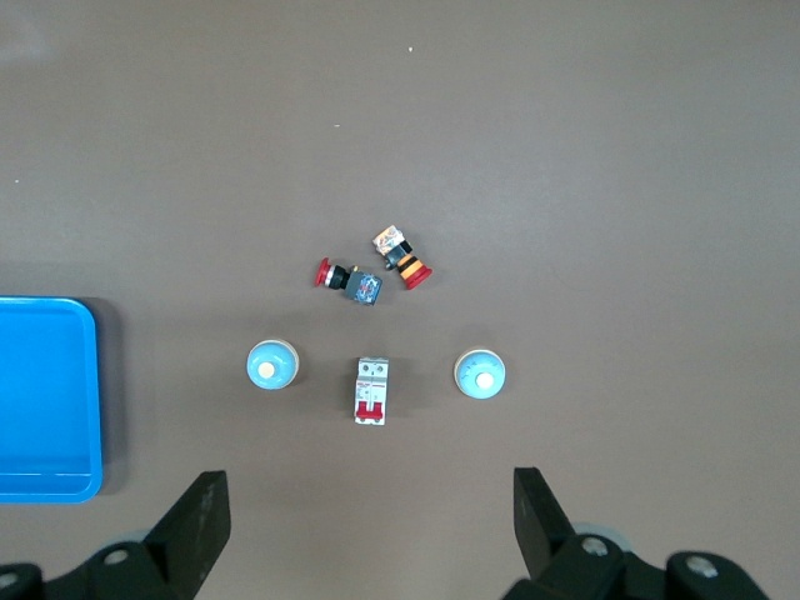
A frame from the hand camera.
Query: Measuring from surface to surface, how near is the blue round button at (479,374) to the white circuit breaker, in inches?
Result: 3.2 inches
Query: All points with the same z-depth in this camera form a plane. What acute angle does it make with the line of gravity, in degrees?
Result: 84 degrees
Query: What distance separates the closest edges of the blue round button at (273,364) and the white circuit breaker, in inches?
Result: 3.0 inches
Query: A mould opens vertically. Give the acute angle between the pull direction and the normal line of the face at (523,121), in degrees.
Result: 0 degrees
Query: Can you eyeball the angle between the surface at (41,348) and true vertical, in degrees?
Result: 89 degrees
